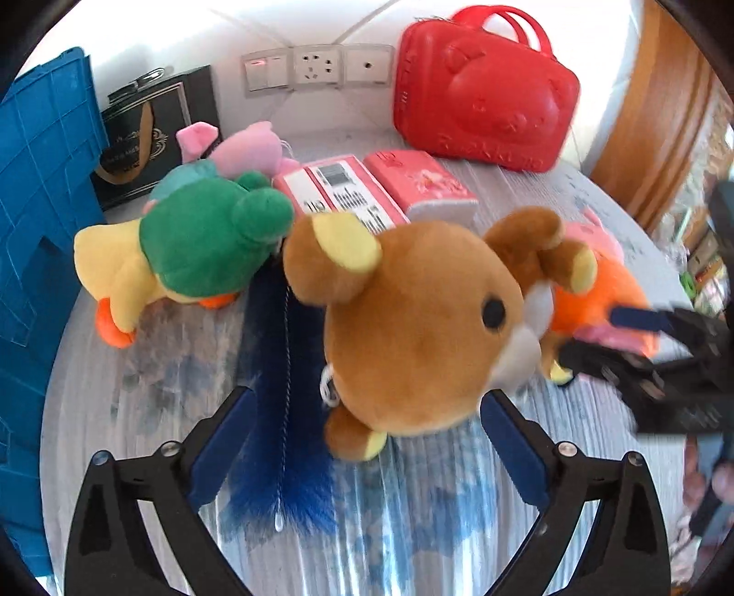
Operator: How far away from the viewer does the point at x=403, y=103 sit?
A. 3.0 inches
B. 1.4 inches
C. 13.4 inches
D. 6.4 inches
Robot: C. 13.4 inches
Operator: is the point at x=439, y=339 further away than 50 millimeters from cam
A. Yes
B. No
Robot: A. Yes
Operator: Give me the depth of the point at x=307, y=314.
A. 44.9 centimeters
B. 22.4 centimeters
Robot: B. 22.4 centimeters
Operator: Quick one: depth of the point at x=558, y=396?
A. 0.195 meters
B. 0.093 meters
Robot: A. 0.195 meters
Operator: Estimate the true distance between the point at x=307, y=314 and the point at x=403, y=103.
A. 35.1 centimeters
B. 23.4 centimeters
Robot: A. 35.1 centimeters
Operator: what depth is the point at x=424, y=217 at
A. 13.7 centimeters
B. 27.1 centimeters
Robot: B. 27.1 centimeters
